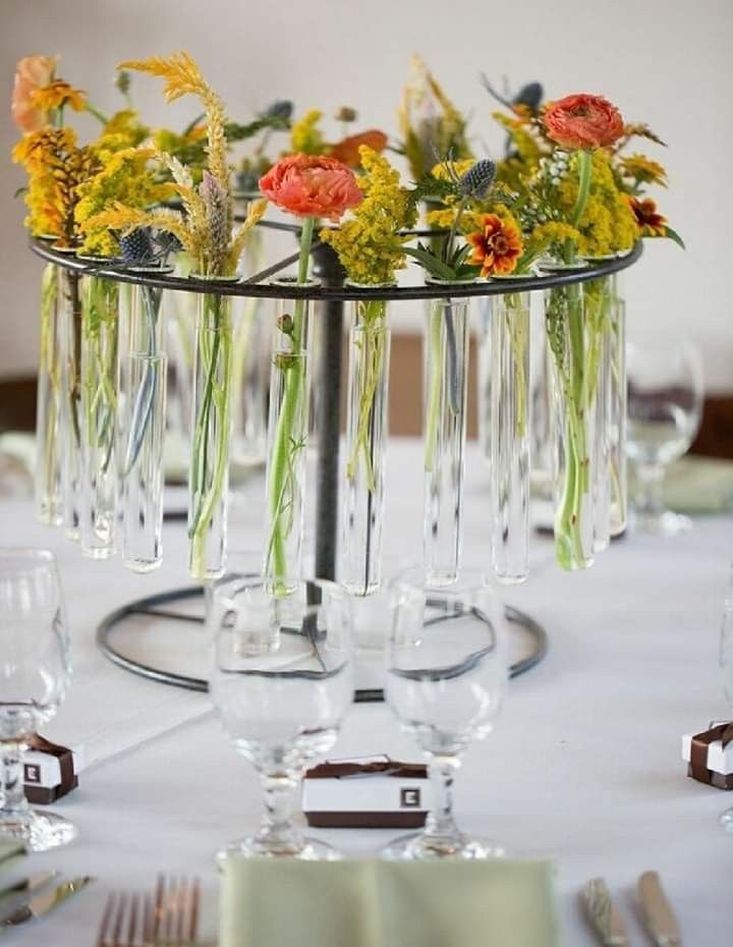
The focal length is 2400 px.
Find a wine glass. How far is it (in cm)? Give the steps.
Pixel: (444, 692)
Edge pixels: (440, 857), (446, 587)
Apparent span = √((446 - 440)² + (857 - 587)²) = 270 px
Real span ≈ 14.7 cm
Distance = focal length × real span / apparent span = 2400 × 14.7 / 270 = 130.7 cm
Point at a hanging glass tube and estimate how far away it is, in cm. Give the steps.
Pixel: (287, 445)
Edge pixels: (281, 592), (293, 280)
Apparent span = √((293 - 281)² + (592 - 280)²) = 312 px
Real span ≈ 19.5 cm
Distance = focal length × real span / apparent span = 2400 × 19.5 / 312 = 150.0 cm
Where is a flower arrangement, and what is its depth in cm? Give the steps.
Pixel: (373, 240)
Edge pixels: (32, 230), (678, 240)
Apparent span = √((678 - 32)² + (240 - 230)²) = 646 px
Real span ≈ 41.6 cm
Distance = focal length × real span / apparent span = 2400 × 41.6 / 646 = 154.6 cm
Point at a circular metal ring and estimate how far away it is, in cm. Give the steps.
Pixel: (201, 683)
Edge pixels: (97, 637), (546, 650)
Apparent span = √((546 - 97)² + (650 - 637)²) = 449 px
Real span ≈ 32.4 cm
Distance = focal length × real span / apparent span = 2400 × 32.4 / 449 = 173.2 cm
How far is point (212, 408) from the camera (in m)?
1.518
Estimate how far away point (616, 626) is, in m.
1.778
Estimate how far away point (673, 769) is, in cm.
147.6
